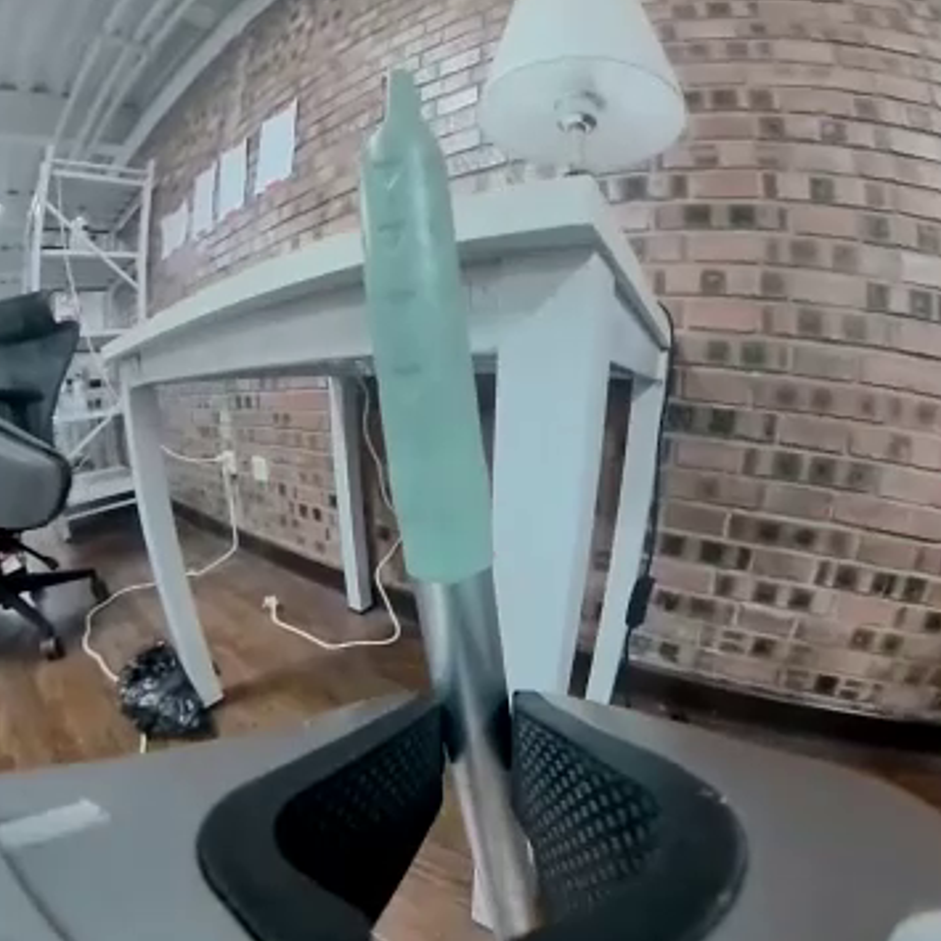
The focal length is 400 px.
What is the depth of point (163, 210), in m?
1.441
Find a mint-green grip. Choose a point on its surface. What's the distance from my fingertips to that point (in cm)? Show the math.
Where the fingertips would meet: pixel (454, 688), depth ≈ 10.7 cm
Mint-green grip: pixel (414, 303), depth ≈ 8.5 cm
Forward = object depth - fingertip depth = 8.5 - 10.7 = -2.2 cm
Right of the fingertips ≈ -0.8 cm
Down from the fingertips ≈ -9.8 cm
Straight-line distance = √(forward² + right² + down²) = √((-2.2)² + (-0.8)² + (-9.8)²) = 10.1 cm
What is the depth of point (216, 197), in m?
1.190
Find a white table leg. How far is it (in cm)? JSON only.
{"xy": [144, 425], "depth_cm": 56.9}
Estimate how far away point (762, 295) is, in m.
0.547
